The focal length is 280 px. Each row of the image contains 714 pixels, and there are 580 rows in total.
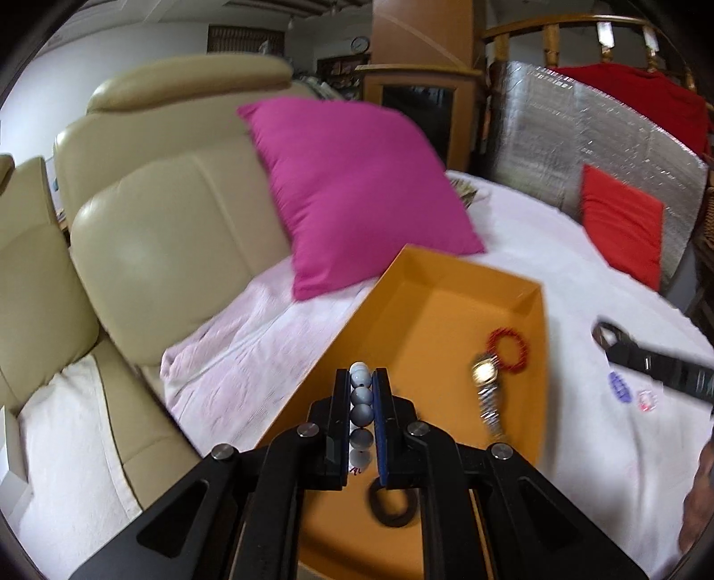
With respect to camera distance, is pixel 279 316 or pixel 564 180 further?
pixel 564 180

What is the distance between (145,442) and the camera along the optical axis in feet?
0.709

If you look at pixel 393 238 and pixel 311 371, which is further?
pixel 393 238

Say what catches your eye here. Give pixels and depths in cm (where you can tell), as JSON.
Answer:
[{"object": "cream leather sofa", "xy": [164, 214], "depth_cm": 30.6}, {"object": "wooden railing", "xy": [554, 30]}, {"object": "red cushion", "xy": [622, 225]}, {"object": "round wall clock", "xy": [359, 43]}, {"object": "pale pink-white quilted cover", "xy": [535, 249], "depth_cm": 54.3}, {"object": "white towel", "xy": [67, 423]}]

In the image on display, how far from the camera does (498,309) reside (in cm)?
35.4

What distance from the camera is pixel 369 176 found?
1.202ft

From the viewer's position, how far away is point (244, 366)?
0.305m

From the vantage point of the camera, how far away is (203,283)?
0.341 meters

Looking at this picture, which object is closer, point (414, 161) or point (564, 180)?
point (414, 161)

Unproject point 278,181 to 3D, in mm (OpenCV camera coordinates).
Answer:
(-113, -180, 358)

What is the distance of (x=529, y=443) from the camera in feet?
0.578

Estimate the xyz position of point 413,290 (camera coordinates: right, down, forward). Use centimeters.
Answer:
(8.2, -2.3, 39.0)

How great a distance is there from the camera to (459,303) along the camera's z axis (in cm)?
36.7

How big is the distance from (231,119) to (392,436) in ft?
2.000

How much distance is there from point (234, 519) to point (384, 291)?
307 mm

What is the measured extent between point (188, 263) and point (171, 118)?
0.324 meters

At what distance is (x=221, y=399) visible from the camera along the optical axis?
0.279 metres

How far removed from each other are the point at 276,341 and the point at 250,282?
114 mm
